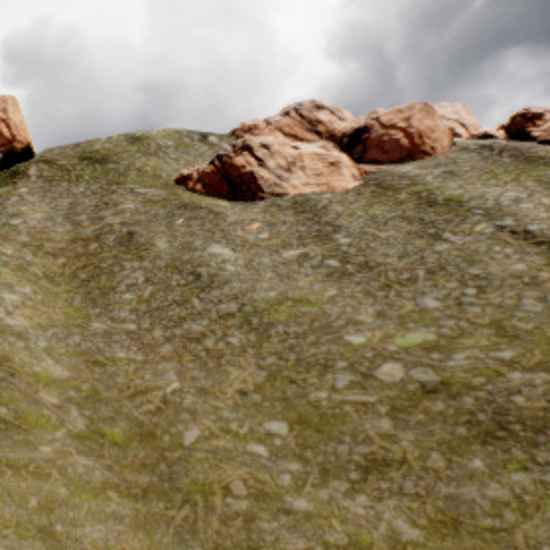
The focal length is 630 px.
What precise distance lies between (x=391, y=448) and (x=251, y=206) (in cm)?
3260

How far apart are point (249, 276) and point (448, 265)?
1136cm

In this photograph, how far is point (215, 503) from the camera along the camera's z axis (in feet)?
74.2

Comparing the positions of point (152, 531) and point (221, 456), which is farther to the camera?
point (221, 456)

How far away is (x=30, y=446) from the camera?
24158 millimetres

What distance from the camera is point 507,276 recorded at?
34.1m

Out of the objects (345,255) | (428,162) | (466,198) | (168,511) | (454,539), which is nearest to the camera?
(454,539)

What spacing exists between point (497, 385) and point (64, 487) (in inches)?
660

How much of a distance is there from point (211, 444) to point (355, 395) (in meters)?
6.38

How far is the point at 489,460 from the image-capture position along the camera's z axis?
23.1m

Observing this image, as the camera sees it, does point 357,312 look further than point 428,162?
No

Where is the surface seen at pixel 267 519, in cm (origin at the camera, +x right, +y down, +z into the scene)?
(-43, 788, 2189)

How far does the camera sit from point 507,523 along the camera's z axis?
2075 centimetres

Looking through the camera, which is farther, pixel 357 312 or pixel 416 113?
pixel 416 113

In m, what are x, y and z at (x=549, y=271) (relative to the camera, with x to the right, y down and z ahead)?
(13.10, -0.43, 33.40)

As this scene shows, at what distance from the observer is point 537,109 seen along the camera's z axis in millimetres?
60119

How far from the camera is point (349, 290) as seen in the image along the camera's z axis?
36613 millimetres

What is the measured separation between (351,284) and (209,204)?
21195mm

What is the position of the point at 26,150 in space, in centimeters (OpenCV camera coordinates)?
(-3068, -1533, 7307)

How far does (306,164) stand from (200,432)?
36.5 meters

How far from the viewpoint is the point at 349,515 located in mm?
21863

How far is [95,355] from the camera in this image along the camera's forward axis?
105 feet

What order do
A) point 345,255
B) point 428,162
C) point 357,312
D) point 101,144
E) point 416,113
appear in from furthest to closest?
1. point 101,144
2. point 416,113
3. point 428,162
4. point 345,255
5. point 357,312
